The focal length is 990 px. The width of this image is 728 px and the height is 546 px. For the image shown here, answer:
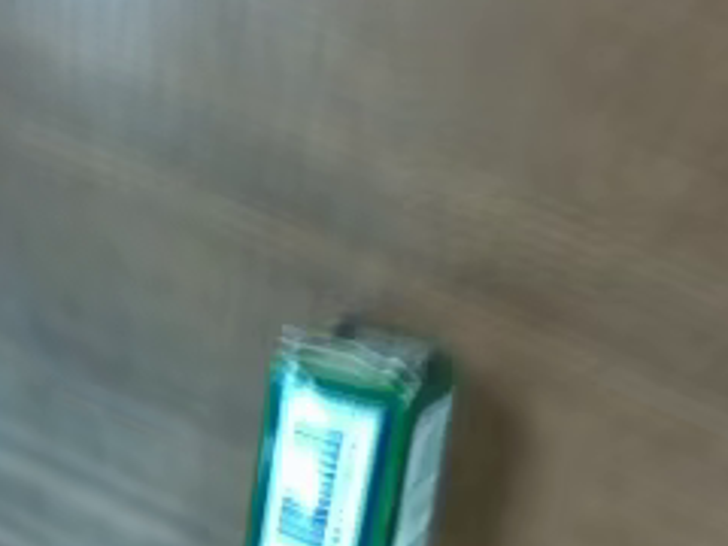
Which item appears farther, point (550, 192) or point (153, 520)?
point (153, 520)

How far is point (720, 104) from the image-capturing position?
16.9cm

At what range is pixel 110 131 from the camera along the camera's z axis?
201 mm

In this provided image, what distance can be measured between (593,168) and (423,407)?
5.3 centimetres

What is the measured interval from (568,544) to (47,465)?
11.1 cm

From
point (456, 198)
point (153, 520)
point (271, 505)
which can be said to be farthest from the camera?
point (153, 520)

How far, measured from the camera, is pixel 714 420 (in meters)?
0.17

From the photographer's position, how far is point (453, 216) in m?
0.18

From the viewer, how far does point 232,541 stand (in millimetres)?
201

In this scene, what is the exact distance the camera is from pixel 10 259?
0.688 feet

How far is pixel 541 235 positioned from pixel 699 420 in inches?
1.73

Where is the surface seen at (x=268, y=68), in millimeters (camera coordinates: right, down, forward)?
(-18, -38, 191)

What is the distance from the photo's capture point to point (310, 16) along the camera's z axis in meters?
0.19

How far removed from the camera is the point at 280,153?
0.628 feet

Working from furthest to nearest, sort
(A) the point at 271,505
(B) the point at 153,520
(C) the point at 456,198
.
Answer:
(B) the point at 153,520 > (C) the point at 456,198 > (A) the point at 271,505

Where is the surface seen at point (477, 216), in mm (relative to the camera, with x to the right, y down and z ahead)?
(21, -10, 182)

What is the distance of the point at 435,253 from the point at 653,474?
5.7cm

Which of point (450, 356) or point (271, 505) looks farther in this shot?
point (450, 356)

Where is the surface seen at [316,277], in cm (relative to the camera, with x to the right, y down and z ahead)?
(-0.9, 0.1, 19.1)

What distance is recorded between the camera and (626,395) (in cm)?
17.7

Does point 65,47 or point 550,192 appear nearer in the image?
point 550,192

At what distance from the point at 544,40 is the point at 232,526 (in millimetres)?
113

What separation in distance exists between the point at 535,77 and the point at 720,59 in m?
0.03
